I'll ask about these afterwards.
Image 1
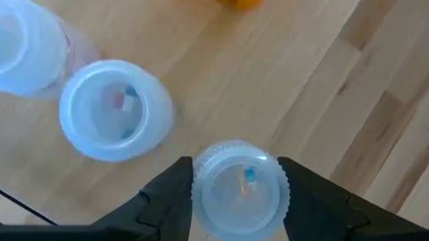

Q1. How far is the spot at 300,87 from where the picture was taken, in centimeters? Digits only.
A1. 15.7

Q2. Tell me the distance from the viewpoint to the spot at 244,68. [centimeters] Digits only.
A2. 15.3

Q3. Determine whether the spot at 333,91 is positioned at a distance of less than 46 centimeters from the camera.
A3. yep

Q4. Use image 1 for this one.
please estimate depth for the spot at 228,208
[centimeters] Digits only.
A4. 9.4

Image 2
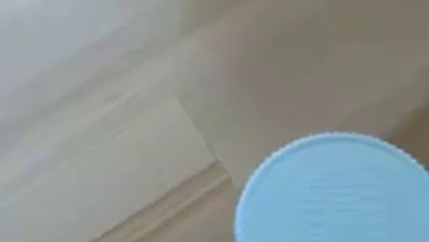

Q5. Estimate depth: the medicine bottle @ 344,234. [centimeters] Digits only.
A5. 6.6

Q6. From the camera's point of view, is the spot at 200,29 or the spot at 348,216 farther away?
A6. spot at 200,29

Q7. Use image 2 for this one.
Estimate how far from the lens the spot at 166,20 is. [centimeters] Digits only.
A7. 20.8

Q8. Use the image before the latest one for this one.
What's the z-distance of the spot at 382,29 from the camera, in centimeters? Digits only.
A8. 30.8

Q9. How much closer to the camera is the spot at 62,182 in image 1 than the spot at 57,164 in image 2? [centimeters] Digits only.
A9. 4.1

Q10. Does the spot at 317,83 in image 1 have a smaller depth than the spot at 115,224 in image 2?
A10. nope

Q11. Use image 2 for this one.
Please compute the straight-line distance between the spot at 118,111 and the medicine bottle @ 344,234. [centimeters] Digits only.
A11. 13.5

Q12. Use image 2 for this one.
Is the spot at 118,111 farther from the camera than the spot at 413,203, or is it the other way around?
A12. spot at 118,111

